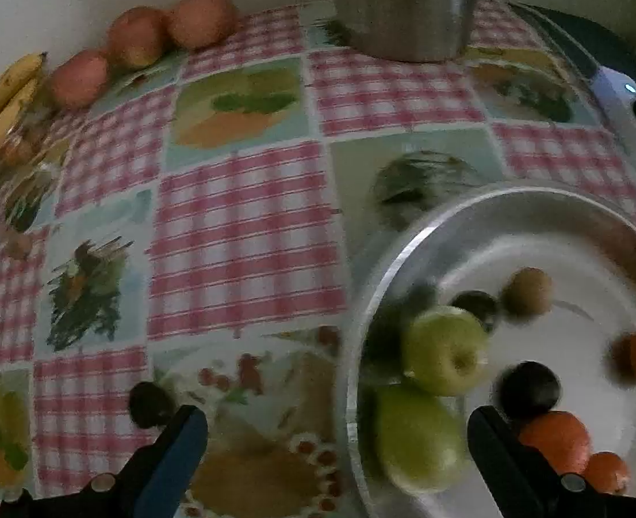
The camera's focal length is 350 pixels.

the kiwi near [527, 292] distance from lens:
156 mm
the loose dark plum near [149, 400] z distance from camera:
161 mm
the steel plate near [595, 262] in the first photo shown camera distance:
169 mm
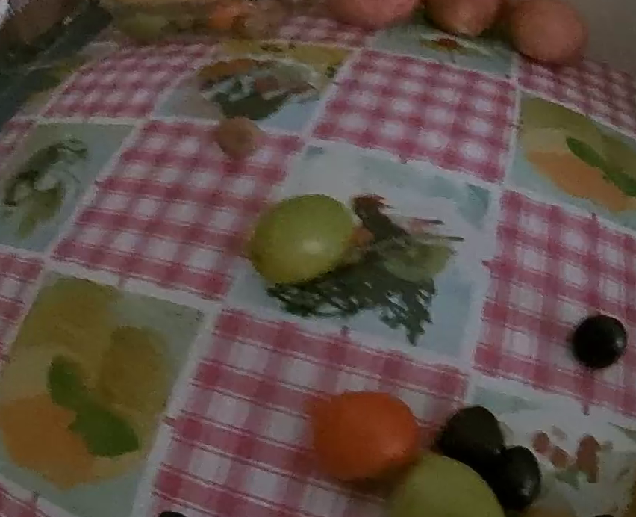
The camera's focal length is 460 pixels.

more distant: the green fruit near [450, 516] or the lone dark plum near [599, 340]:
The lone dark plum
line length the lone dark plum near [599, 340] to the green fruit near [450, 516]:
114 mm
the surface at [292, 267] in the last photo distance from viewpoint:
206 mm
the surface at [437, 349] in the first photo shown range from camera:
126 mm
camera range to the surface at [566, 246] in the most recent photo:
238 mm
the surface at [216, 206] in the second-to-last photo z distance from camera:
225 mm
